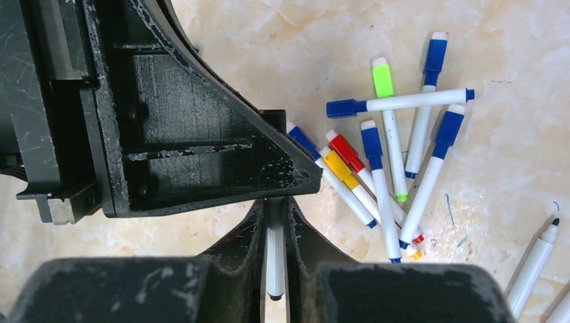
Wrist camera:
What is the depth separation between the spot at pixel (208, 153) and the spot at pixel (549, 115), the farther of the two? A rough figure will do.
3 inches
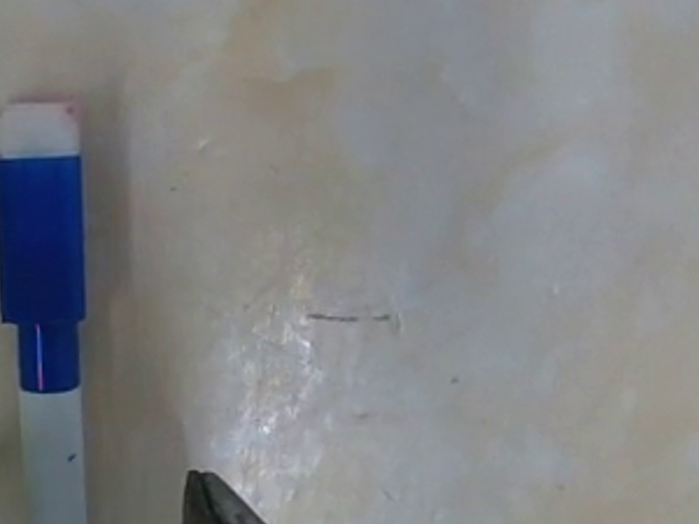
What is the depth separation between the spot at pixel (227, 494) and the spot at pixel (182, 362), the farther of the two? A rough figure will do.
1 inch
